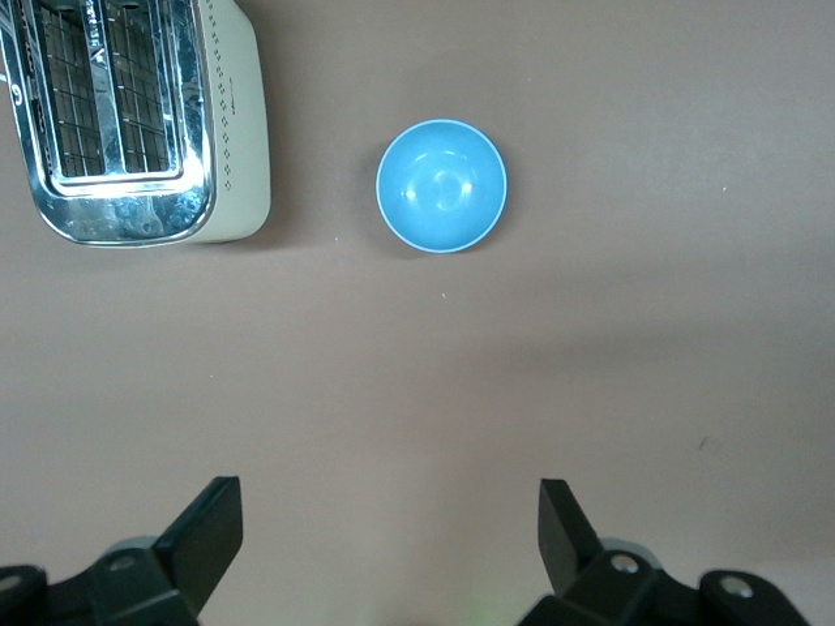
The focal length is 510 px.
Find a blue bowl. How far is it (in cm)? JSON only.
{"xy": [441, 176], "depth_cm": 55.6}
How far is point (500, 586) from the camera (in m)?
0.655
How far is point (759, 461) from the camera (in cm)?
62.6
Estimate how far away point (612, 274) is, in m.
0.589
